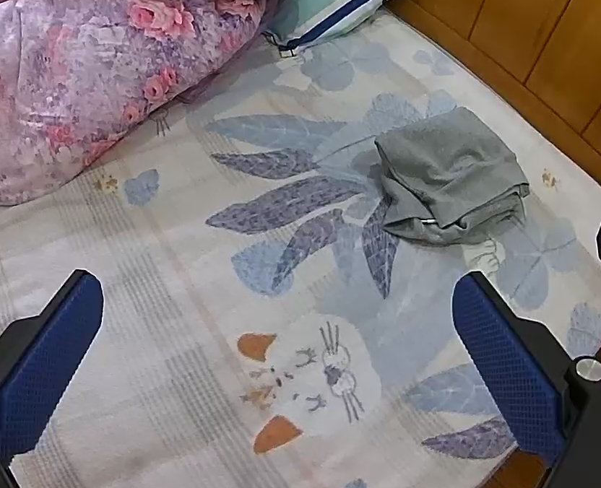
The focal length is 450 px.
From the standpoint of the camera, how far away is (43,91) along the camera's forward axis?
0.517m

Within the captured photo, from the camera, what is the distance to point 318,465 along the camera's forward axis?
434 millimetres

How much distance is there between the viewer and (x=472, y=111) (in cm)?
77.2

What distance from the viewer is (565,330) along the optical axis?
1.847 ft

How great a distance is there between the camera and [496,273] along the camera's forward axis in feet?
1.966

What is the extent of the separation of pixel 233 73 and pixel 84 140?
0.964 feet

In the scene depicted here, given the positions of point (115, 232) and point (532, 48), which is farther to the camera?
point (532, 48)

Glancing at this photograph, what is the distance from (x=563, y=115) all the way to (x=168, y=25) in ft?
2.449

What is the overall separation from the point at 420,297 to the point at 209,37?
1.656ft

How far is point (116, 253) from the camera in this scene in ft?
1.721

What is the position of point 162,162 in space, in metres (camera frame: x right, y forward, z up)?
(-0.197, 0.606, 0.113)

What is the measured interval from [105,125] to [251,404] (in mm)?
417

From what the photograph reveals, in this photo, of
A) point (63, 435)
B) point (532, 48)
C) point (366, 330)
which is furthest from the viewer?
point (532, 48)

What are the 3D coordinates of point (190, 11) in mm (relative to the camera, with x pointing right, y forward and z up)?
(-176, 619, 364)

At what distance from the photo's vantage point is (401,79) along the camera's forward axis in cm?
77.6

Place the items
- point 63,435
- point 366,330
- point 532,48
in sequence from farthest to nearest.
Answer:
point 532,48 → point 366,330 → point 63,435

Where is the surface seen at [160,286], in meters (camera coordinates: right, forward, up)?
(-0.164, 0.509, -0.055)

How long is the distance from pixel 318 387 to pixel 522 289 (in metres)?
0.328

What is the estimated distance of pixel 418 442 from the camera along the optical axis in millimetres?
462

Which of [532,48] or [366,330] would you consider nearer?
[366,330]

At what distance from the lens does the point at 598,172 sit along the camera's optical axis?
0.726m

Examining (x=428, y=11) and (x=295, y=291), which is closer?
(x=295, y=291)

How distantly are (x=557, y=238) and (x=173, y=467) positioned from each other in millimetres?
634
